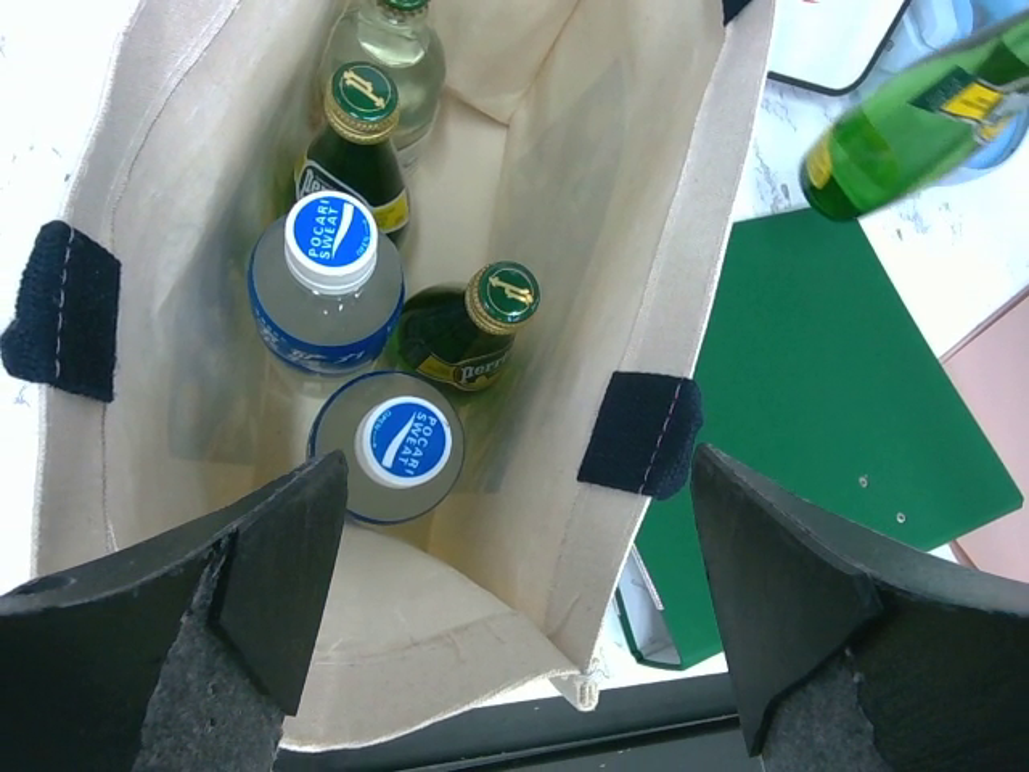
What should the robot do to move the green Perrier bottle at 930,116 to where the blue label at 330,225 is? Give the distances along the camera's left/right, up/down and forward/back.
Left: 11.3 inches, down: 3.8 inches and back: 5.4 inches

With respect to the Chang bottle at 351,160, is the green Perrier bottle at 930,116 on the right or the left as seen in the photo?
Right

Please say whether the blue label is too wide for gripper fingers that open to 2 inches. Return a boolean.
False

